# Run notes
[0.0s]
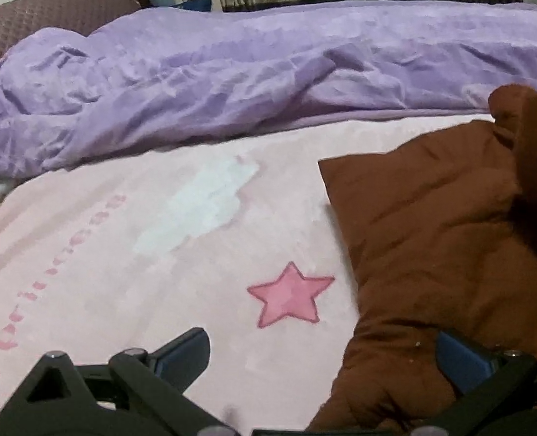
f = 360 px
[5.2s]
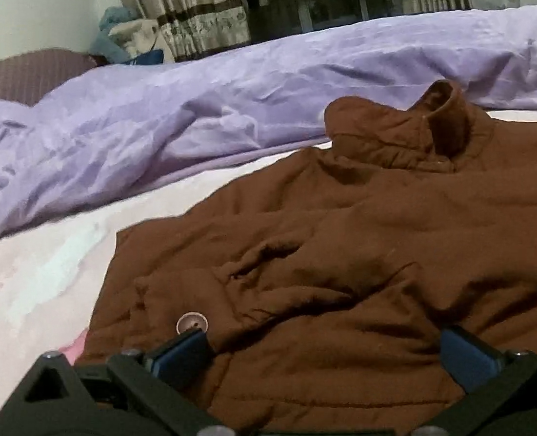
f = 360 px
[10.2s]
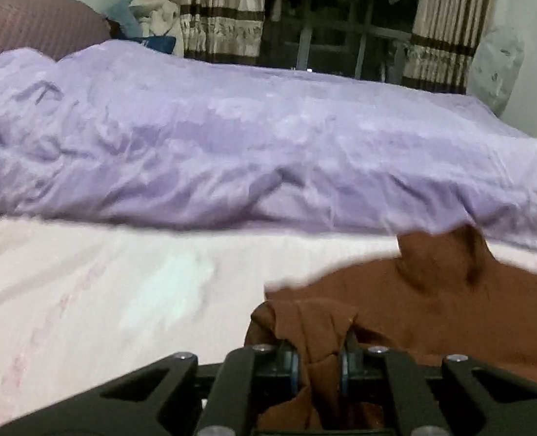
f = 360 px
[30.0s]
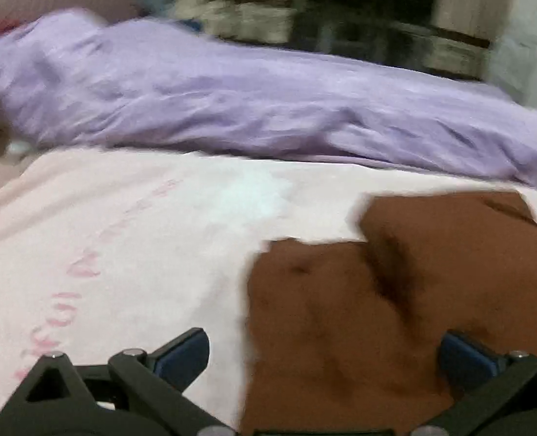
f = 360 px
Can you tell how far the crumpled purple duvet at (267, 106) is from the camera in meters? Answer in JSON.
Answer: {"answer_m": 0.639}
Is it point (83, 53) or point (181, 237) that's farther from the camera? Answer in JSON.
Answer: {"answer": "point (83, 53)"}
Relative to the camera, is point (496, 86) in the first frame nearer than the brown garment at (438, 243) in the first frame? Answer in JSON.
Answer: {"answer": false}
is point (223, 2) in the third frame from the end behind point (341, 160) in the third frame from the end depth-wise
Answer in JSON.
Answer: {"answer": true}
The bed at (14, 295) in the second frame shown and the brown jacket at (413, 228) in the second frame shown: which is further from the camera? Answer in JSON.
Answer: {"answer": "bed"}
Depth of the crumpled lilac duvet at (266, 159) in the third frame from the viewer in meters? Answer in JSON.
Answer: {"answer_m": 0.594}
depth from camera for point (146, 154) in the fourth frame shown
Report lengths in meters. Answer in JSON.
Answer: {"answer_m": 0.575}
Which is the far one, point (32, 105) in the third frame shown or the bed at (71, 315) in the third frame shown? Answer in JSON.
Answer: {"answer": "point (32, 105) in the third frame shown"}
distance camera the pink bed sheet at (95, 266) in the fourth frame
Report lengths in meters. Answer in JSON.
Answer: {"answer_m": 0.341}
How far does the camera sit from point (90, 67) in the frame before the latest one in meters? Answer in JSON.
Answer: {"answer_m": 1.109}
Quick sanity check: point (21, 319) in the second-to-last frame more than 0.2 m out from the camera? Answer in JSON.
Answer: {"answer": true}
